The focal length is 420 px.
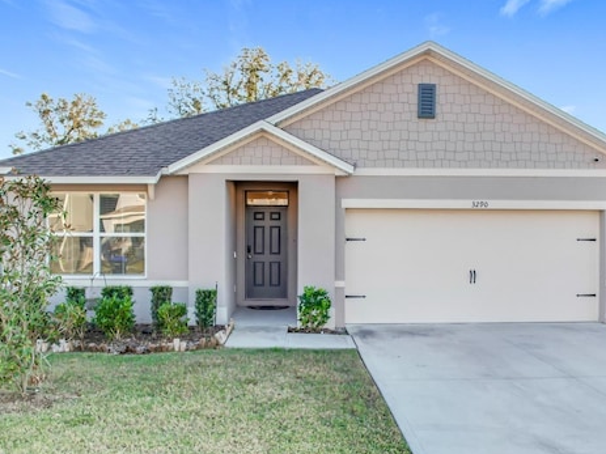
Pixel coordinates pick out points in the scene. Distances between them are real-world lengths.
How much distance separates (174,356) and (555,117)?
8423mm

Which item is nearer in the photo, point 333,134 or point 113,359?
point 113,359

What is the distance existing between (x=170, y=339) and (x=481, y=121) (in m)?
7.27

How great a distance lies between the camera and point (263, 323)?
8.23 metres

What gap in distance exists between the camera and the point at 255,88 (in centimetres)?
2439

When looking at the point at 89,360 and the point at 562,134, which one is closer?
the point at 89,360

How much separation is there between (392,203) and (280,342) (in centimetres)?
353

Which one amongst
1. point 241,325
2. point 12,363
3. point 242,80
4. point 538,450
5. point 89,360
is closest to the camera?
point 538,450

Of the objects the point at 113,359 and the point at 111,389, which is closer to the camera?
the point at 111,389

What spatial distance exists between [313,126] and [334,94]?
740mm

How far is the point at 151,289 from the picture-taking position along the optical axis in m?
8.01

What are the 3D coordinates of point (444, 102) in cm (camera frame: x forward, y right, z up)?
(855, 287, 252)

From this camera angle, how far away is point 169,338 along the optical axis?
7.06 m

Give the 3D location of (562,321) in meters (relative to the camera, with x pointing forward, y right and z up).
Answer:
(8.71, 5.43, -1.97)

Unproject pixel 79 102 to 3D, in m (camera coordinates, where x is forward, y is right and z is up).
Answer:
(24.90, -13.22, 7.34)

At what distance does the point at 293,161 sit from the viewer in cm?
803

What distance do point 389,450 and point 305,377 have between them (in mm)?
1956

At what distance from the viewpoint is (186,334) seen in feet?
23.8

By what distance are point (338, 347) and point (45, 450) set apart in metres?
4.35

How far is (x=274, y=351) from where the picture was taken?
6548 millimetres

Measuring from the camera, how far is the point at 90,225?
8432 mm

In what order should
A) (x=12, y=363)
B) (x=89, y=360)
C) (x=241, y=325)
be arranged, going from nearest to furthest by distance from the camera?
(x=12, y=363) → (x=89, y=360) → (x=241, y=325)

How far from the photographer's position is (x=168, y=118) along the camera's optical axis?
2520cm
